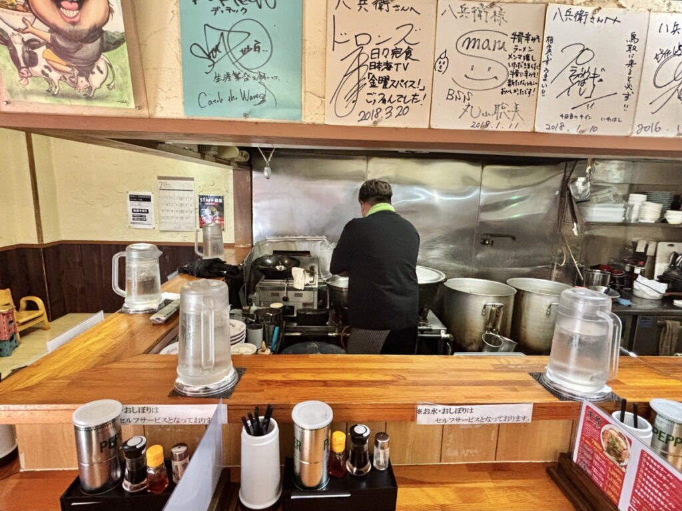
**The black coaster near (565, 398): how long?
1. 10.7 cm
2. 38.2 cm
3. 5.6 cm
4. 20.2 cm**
4

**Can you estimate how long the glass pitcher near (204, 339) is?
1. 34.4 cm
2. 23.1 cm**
2

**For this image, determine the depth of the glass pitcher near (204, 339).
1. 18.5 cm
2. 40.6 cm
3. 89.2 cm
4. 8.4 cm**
3

